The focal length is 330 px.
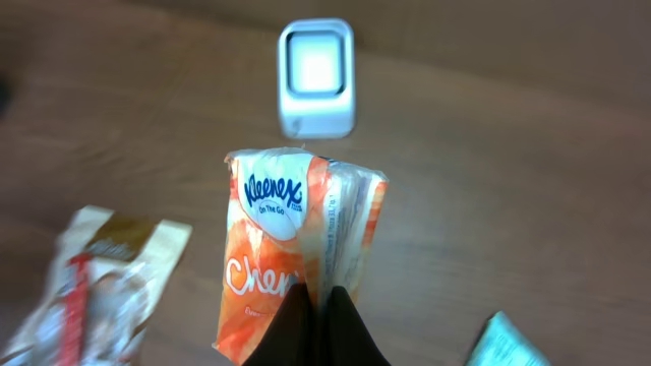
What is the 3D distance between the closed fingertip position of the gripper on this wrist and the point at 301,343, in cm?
3.0

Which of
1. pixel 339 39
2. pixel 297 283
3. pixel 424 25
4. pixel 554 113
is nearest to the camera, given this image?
pixel 297 283

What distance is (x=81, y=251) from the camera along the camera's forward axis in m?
0.39

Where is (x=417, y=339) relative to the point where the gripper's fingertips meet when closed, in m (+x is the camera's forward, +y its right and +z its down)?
(0.272, 0.106, 0.141)

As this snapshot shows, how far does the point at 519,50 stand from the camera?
47.1 cm

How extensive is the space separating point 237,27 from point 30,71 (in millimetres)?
331

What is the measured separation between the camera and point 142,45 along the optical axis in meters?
0.52

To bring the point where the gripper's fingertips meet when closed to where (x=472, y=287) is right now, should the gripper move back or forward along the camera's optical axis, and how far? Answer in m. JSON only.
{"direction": "forward", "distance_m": 0.285}

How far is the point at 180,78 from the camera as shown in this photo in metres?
0.49

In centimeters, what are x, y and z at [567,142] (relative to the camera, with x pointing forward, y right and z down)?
(42.6, 31.9, -5.0)

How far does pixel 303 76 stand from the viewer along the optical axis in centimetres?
39.4

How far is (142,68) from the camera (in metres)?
0.50

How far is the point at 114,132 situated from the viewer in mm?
469

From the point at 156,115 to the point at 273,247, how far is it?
450 millimetres

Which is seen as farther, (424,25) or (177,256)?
(424,25)

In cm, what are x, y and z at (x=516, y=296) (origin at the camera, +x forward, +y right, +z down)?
(37.4, 22.1, 13.1)

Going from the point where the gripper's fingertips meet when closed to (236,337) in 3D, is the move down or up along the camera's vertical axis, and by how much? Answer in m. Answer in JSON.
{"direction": "down", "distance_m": 0.019}

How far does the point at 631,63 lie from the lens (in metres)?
0.45

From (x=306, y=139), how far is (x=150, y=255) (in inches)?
9.52

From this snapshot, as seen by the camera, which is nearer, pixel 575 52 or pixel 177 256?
pixel 177 256

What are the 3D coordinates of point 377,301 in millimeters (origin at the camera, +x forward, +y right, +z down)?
(381, 64, 139)

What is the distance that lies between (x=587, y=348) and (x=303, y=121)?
406 millimetres

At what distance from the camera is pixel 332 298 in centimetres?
8.4

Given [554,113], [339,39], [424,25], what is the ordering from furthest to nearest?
1. [424,25]
2. [554,113]
3. [339,39]

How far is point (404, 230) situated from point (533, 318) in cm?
17.0

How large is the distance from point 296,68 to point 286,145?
0.10 m
